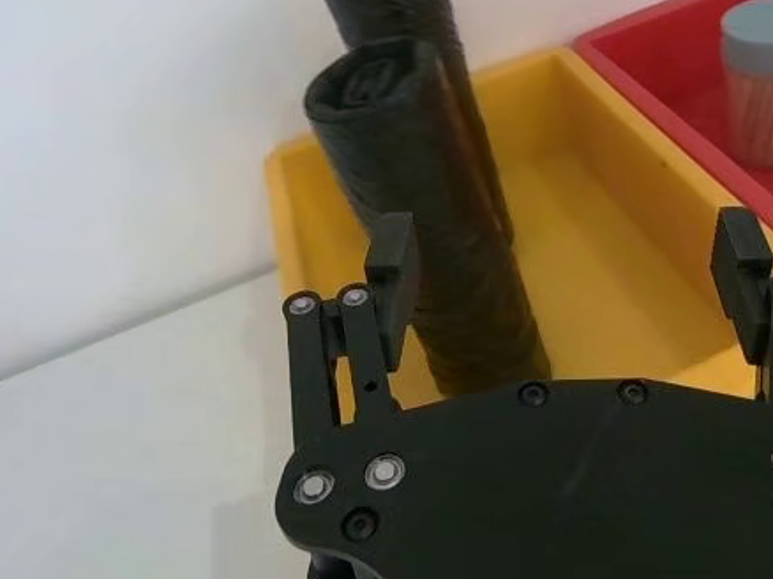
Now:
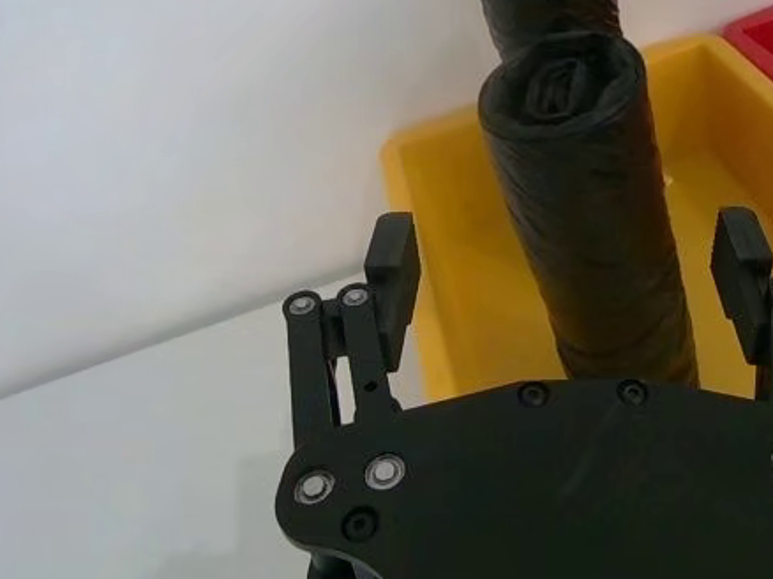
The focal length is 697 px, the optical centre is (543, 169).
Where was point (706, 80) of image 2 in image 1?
[560, 87]
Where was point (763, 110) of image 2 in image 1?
[599, 109]
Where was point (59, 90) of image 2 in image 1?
out of view
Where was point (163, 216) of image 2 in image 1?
[52, 235]
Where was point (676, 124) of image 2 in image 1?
[538, 129]
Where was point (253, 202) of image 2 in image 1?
[142, 218]
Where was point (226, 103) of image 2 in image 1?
[111, 124]
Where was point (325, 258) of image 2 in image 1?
[217, 270]
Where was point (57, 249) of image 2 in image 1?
out of view
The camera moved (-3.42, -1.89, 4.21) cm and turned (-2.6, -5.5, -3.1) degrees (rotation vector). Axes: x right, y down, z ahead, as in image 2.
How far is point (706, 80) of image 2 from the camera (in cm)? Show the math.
In image 1: (560, 87)
Lens distortion: small
Without the rotation = (560, 87) rotated by (2.6, 5.5, 3.1) degrees = (633, 57)
Parallax in x = 633 - 706 = -73 px
Pixels from centre = 633 - 543 = 90 px
Depth = (focal length × move right - pixels from centre × move ahead) / parallax = (697 × (-3.42) - 90 × 4.21) / (-73) = (-2383.74 - 378.9) / (-73) = -2762.64 / (-73) = 37.8 cm
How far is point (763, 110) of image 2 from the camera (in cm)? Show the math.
In image 1: (599, 109)
Lens distortion: small
Without the rotation = (599, 109) rotated by (2.6, 5.5, 3.1) degrees = (672, 81)
Parallax in x = 672 - 763 = -91 px
Pixels from centre = 672 - 543 = 129 px
Depth = (focal length × move right - pixels from centre × move ahead) / parallax = (697 × (-3.42) - 129 × 4.21) / (-91) = (-2383.74 - 543.09) / (-91) = -2926.83 / (-91) = 32.2 cm
